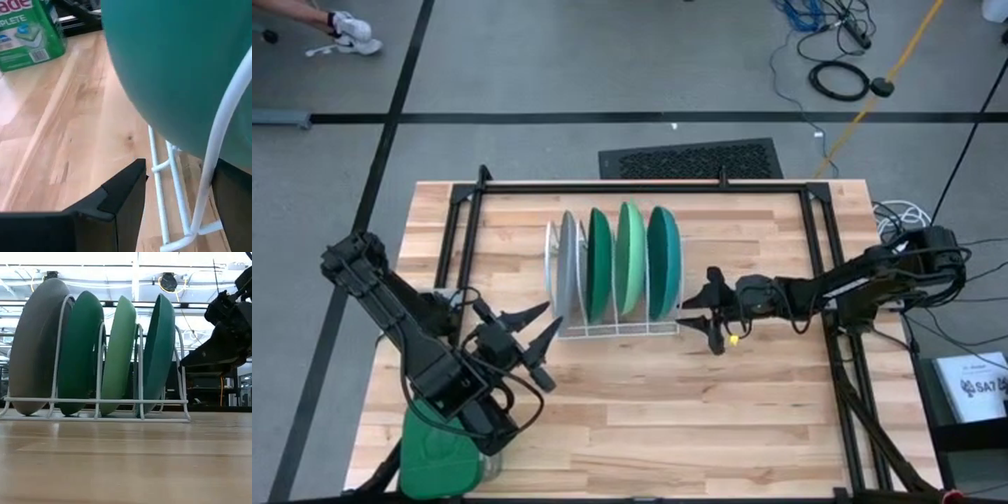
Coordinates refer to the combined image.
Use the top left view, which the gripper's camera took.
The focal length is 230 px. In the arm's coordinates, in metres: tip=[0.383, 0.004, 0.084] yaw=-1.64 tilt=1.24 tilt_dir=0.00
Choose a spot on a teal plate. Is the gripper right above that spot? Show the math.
Teal plate: at (213, 63)
Going straight down, the gripper lands at: (194, 238)
Offset right in the image ≈ 0.020 m
Offset up in the image ≈ 0.005 m
Image right, in the arm's axes = (cos(yaw), sin(yaw)) = (cos(-1.64), sin(-1.64)) = (-0.069, -0.998)
Image up, in the arm's axes = (-sin(yaw), cos(yaw)) = (0.998, -0.069)
Move = offset right * image right + offset up * image up = 0.020 * (-0.069, -0.998) + 0.005 * (0.998, -0.069) = (0.004, -0.020) m
Target = tip + move = (0.383, 0.004) + (0.004, -0.020) = (0.387, -0.016) m
Distance to move = sqrt(0.004^2 + (-0.020)^2) = 0.02040 m
Lined up (within 0.02 m)? 0.02040 >= 0.02, so no
